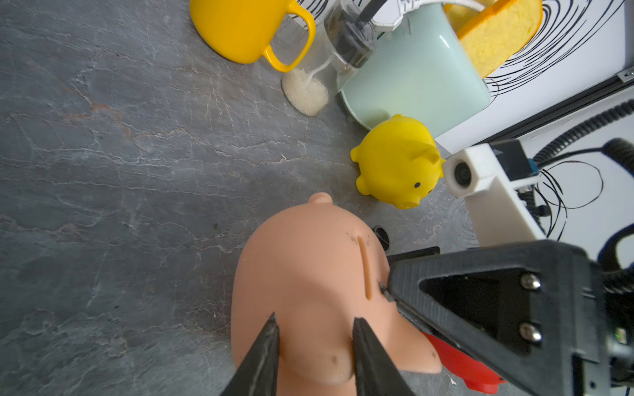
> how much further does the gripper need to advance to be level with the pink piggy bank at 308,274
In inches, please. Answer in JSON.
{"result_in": 0.8}
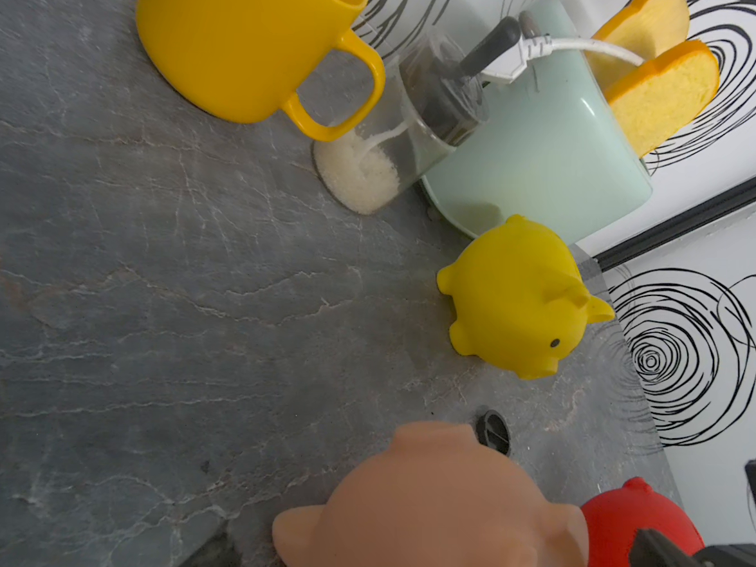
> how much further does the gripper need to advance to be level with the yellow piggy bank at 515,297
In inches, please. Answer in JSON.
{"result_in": 8.5}
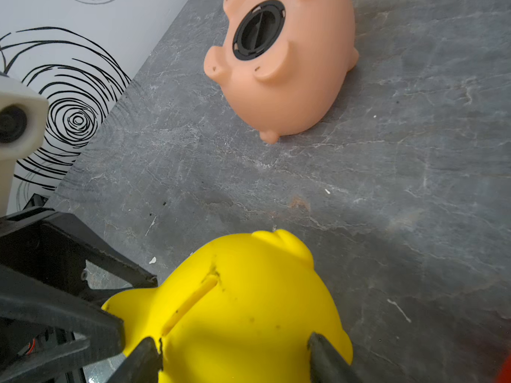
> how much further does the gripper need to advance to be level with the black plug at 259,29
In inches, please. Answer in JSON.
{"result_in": 6.1}
